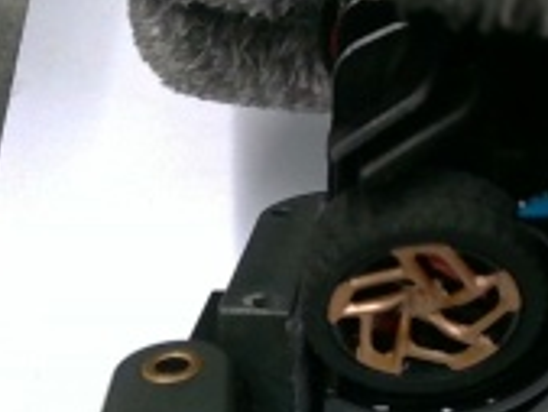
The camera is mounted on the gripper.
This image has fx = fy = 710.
- the spot at (4, 14) z-depth: 132.1 cm
- depth at the spot at (257, 303): 7.5 cm
- spatial distance the spot at (397, 319) to the spot at (4, 14): 138.2 cm
- the spot at (89, 47) to the spot at (426, 79) depth separation: 20.5 cm
